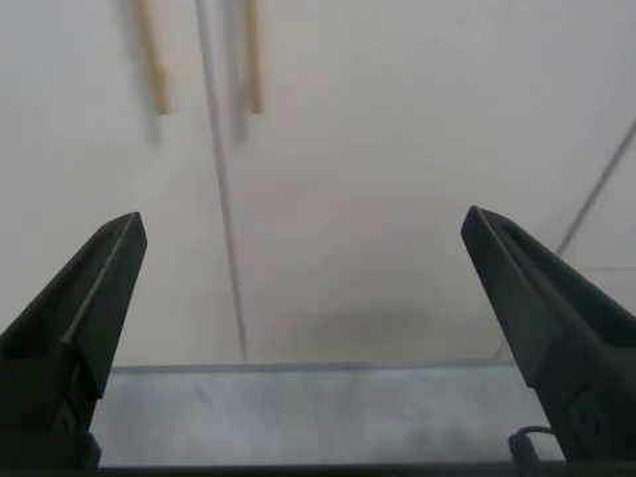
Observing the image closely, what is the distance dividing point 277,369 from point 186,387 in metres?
0.179

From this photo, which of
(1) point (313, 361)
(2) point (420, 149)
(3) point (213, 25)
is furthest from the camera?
(1) point (313, 361)

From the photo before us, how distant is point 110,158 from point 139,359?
39.5 centimetres

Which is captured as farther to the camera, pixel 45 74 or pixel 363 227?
pixel 363 227

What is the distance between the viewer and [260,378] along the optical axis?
0.826 m

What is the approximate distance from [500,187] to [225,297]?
0.365m

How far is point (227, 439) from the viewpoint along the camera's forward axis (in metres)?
0.743

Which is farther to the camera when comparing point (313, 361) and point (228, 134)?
point (313, 361)

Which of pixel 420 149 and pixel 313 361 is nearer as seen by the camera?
pixel 420 149

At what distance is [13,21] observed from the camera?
32.4 cm

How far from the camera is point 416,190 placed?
0.481m

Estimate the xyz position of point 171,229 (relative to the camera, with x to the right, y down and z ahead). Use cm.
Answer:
(-17.3, -1.0, 49.5)

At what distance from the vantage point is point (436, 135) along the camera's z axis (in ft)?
1.428

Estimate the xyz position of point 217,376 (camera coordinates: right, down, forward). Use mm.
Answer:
(-196, 271, 823)

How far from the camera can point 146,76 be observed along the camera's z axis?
36.7cm

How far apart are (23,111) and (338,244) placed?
1.176ft

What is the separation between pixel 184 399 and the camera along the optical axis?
30.96 inches

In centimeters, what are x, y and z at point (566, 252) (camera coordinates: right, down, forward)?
(30.7, 1.8, 56.8)

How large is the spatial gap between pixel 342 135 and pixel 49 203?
32.7 cm

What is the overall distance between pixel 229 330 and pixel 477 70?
1.537ft

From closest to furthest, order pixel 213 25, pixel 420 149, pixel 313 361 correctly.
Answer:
pixel 213 25 < pixel 420 149 < pixel 313 361

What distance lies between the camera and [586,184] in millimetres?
492

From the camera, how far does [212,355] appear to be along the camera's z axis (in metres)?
0.692
